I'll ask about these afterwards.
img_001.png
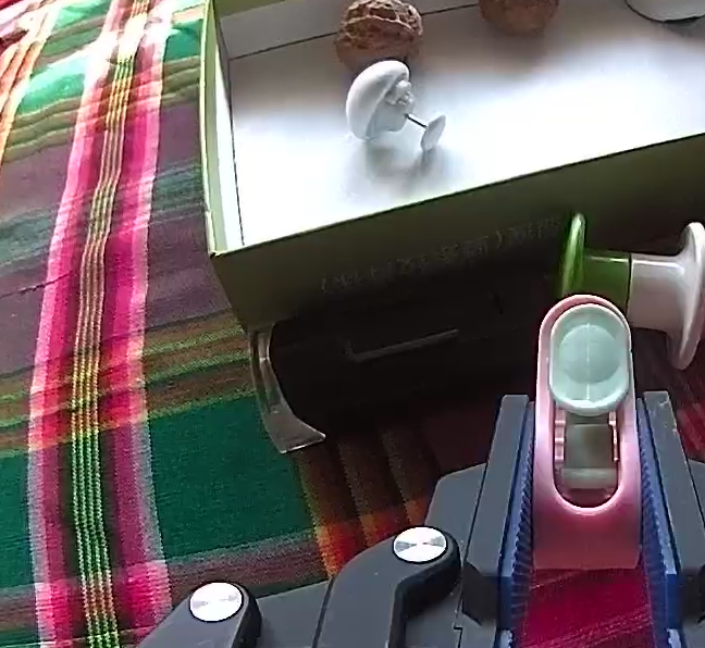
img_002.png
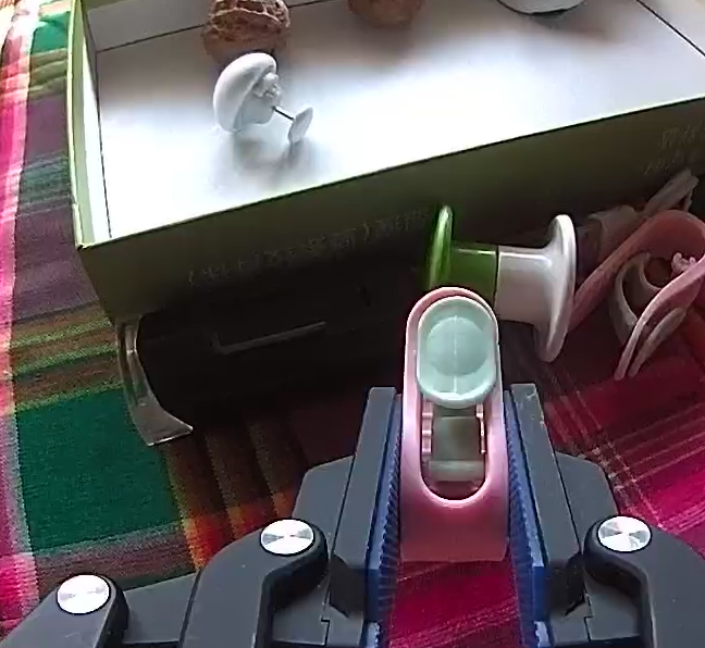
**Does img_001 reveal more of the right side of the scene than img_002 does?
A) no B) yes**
A

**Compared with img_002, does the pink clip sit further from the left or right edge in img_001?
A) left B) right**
A

